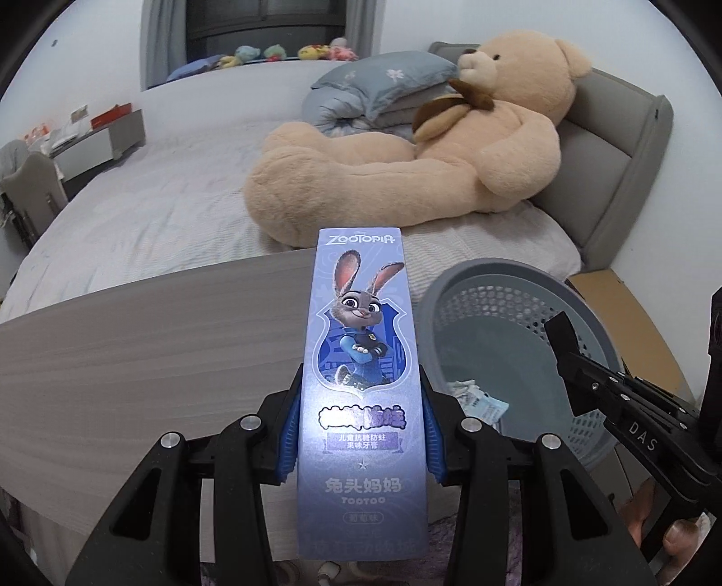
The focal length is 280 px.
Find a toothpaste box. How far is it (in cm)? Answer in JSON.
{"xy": [362, 450], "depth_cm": 8.2}
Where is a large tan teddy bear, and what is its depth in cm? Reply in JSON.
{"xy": [477, 139], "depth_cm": 57.7}
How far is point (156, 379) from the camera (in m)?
0.196
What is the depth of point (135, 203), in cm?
60.4
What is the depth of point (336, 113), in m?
0.886
